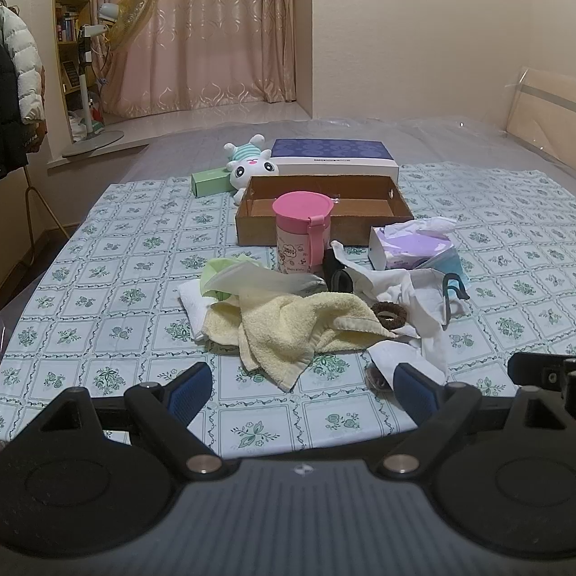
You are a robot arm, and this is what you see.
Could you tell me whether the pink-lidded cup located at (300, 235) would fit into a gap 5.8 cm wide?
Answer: no
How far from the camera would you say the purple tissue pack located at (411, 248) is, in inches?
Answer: 20.6 in
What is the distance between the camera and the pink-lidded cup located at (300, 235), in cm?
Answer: 48.8 cm
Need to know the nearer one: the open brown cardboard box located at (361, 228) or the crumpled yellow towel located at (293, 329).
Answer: the crumpled yellow towel
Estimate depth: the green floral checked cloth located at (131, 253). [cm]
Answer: 62.9 cm
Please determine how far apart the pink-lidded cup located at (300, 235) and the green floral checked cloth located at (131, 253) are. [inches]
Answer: 14.9 in
